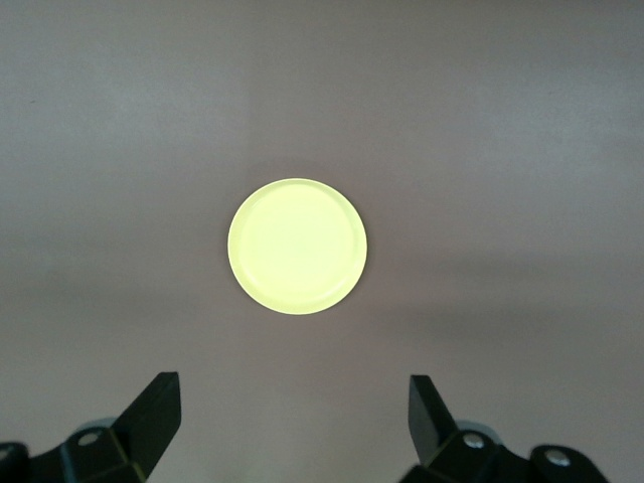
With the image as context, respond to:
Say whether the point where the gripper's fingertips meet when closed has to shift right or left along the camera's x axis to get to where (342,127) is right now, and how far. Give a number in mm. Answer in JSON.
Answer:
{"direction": "right", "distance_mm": 34}

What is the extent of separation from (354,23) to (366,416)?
53.8cm

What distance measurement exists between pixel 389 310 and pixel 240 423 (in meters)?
0.281

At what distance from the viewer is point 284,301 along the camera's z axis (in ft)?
1.767

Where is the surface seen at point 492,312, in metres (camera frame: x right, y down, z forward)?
(0.237, 0.098, 0.546)

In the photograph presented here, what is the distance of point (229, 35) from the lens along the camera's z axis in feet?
1.568

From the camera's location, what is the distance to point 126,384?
569 millimetres

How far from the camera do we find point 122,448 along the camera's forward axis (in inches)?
4.34

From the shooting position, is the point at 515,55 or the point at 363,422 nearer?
the point at 515,55

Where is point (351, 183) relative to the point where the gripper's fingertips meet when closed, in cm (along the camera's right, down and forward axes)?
(4.6, -13.8, 35.0)

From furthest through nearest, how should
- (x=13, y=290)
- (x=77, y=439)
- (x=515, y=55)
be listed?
(x=13, y=290) > (x=515, y=55) > (x=77, y=439)

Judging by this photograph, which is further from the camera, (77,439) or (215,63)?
(215,63)

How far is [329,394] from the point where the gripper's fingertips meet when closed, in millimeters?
440

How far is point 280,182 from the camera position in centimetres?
50.5

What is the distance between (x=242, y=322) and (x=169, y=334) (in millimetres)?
106

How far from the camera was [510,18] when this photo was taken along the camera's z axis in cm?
47.3

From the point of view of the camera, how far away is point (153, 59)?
1.585 ft

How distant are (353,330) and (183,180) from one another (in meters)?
0.310

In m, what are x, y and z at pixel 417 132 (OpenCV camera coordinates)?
(0.119, -0.143, 0.500)

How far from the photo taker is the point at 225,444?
0.587m

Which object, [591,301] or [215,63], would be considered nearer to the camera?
[215,63]

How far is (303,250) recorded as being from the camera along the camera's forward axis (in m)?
0.528

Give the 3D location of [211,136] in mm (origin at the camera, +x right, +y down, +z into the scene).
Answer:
(-146, -138, 502)

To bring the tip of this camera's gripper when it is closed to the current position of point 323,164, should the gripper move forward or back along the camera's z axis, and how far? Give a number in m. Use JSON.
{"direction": "forward", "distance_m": 0.345}

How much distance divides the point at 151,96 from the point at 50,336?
0.370 m

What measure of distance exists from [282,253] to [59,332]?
13.48 inches

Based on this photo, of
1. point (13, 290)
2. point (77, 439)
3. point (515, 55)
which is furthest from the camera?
point (13, 290)
